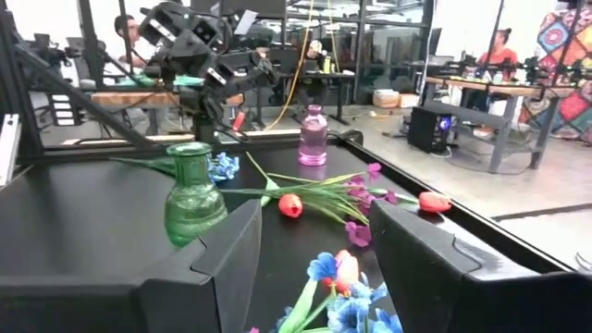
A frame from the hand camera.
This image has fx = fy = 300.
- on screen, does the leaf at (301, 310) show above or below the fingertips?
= below
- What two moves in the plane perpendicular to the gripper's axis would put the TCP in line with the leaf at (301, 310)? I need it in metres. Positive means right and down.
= -0.005, 0.157
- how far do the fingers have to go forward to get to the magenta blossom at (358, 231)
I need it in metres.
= 0.246
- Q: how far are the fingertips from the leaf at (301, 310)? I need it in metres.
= 0.188
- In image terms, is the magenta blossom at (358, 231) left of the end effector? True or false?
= false
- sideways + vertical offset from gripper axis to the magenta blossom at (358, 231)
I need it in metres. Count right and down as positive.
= 0.074, 0.170
